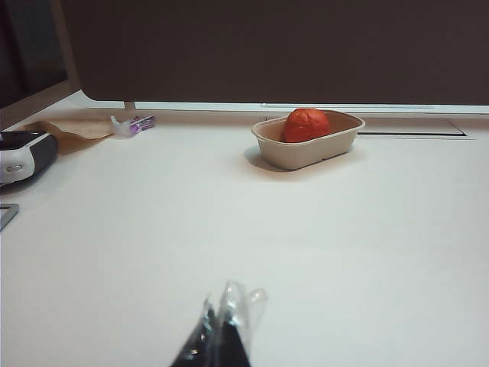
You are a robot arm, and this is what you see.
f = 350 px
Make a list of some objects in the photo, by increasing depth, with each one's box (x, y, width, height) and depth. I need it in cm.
1. gray metal object: [0, 203, 19, 28], 41.8 cm
2. black and white device: [0, 131, 58, 54], 46.3 cm
3. orange round fruit: [282, 109, 49, 34], 53.8 cm
4. crumpled plastic wrapper: [17, 119, 96, 36], 58.3 cm
5. beige oval bowl: [251, 110, 114, 60], 60.2 cm
6. brown paper: [48, 119, 64, 20], 68.5 cm

